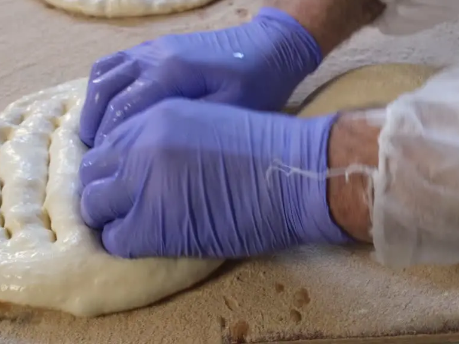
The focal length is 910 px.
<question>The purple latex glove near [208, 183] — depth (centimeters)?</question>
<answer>I'd estimate 52.4 centimeters.</answer>
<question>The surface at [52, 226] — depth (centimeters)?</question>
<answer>I'd estimate 57.5 centimeters.</answer>
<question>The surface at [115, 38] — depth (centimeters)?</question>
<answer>I'd estimate 74.9 centimeters.</answer>
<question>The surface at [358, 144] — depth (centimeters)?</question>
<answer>I'd estimate 49.8 centimeters.</answer>
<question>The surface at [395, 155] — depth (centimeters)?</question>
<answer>I'd estimate 45.9 centimeters.</answer>
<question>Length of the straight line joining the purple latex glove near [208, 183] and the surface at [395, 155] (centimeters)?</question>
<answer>11.7 centimeters or so.</answer>
